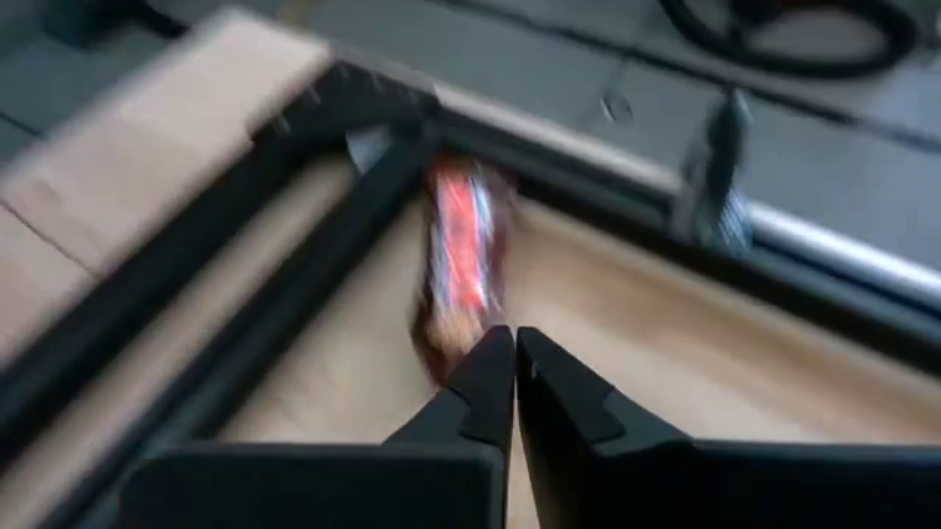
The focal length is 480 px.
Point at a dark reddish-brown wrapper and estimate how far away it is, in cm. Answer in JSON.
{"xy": [468, 190], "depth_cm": 17.8}
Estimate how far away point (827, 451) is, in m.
0.037
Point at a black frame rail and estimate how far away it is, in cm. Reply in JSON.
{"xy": [874, 313], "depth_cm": 16.0}
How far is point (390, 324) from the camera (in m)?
0.181
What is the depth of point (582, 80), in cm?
152.4
